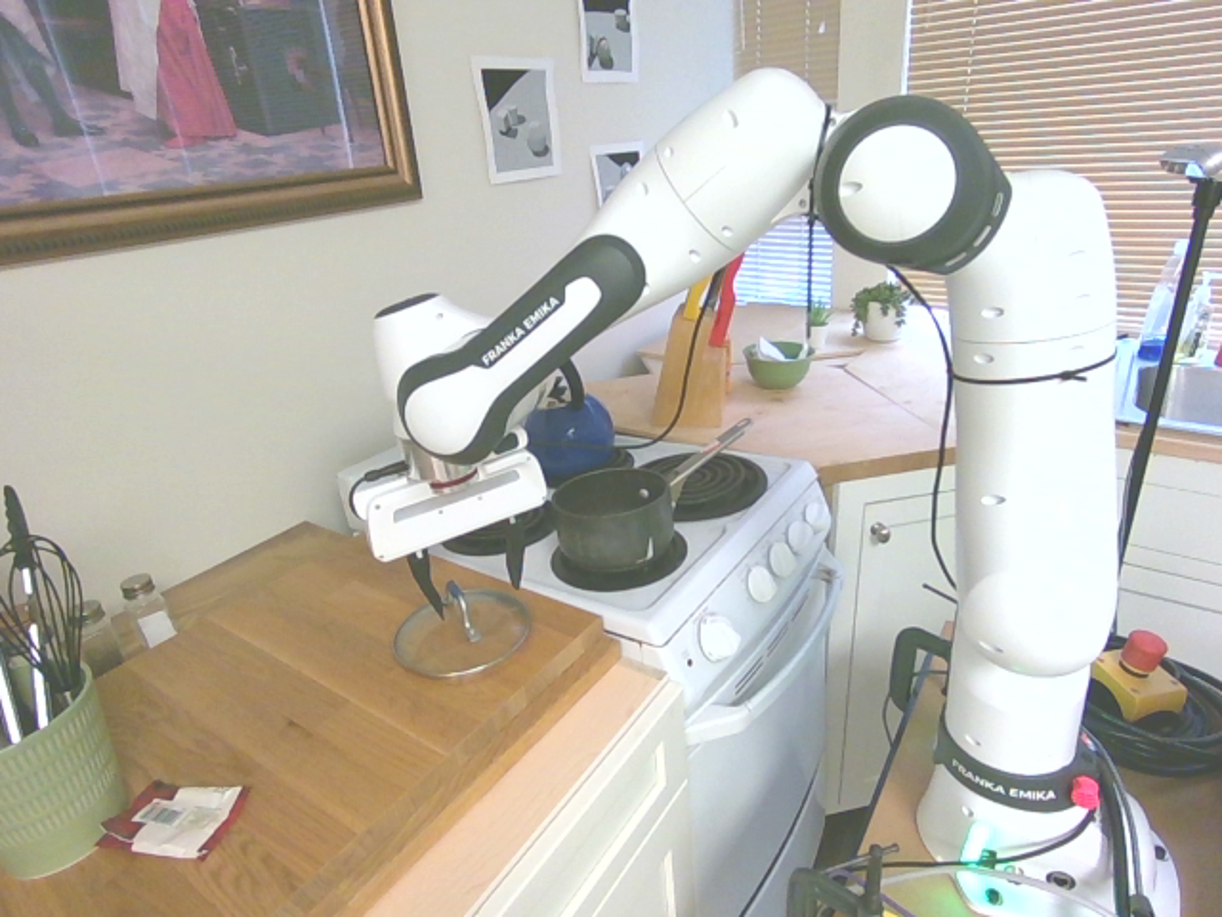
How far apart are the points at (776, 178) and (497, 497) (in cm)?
44.8
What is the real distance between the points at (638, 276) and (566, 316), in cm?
6.4
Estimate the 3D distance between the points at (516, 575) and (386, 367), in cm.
28.8
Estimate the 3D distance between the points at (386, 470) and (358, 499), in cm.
4.1
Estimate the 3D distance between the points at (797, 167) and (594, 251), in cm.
16.0
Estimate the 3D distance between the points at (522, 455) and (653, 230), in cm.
32.5
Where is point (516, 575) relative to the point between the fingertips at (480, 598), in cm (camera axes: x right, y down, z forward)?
4.2, -2.6, 0.2
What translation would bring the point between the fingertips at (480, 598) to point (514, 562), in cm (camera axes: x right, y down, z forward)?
4.0, -4.3, -0.5
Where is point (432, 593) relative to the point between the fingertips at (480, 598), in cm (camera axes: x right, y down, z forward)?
-4.5, -1.4, -4.3
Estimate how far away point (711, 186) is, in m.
0.566
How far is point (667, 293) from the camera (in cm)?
62.2
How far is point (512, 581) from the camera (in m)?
0.890
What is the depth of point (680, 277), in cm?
61.3
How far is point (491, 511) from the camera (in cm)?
84.3
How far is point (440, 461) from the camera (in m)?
0.774
